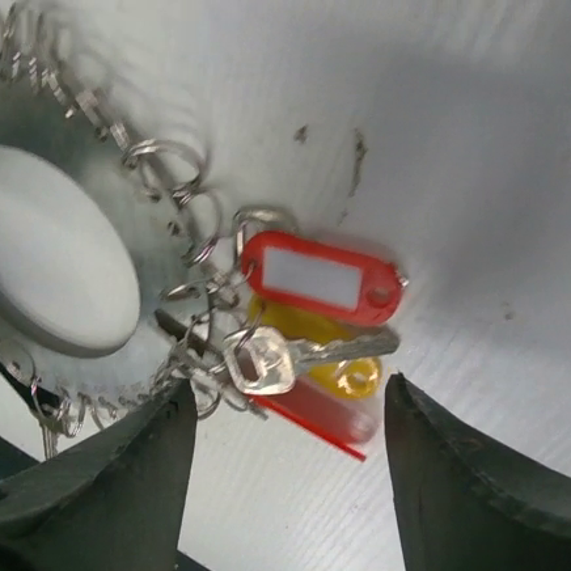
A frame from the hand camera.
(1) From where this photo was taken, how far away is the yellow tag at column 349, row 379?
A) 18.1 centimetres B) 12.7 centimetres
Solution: A
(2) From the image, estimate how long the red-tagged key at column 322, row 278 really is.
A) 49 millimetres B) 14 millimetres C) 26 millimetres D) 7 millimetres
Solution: A
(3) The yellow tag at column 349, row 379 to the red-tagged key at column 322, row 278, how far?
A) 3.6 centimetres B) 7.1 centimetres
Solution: A
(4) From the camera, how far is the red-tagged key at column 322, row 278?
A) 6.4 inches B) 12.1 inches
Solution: A
